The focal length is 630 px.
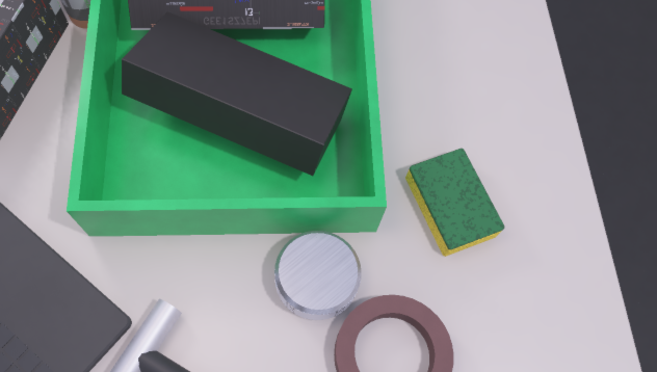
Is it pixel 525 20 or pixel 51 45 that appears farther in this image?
pixel 525 20

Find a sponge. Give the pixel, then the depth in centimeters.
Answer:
(453, 202), 65.5 centimeters

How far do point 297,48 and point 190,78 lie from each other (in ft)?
0.56

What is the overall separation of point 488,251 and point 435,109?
174 mm

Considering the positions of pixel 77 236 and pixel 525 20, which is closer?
pixel 77 236

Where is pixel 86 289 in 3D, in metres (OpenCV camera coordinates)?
(-0.240, 0.102, 0.612)

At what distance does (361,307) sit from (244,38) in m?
0.35

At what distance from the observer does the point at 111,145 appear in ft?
2.25

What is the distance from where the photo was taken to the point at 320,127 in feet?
2.05

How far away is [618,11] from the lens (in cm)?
163.9

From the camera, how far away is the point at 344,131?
2.327ft

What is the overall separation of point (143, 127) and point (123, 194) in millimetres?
83

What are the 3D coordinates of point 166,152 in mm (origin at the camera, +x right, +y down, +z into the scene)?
(-177, -37, 686)

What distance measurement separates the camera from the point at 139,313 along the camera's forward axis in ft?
2.03

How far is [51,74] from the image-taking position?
718mm

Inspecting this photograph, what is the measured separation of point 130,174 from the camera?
0.67 meters

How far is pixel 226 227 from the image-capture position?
0.64 meters
